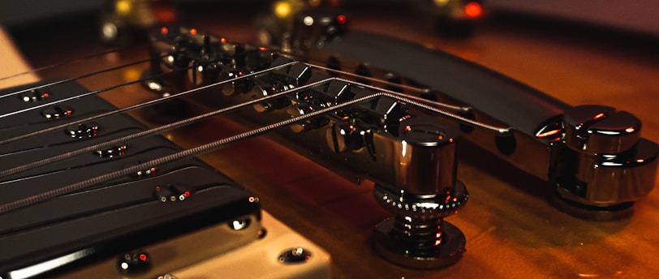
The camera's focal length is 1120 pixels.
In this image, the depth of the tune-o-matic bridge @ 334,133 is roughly 0.22 metres.
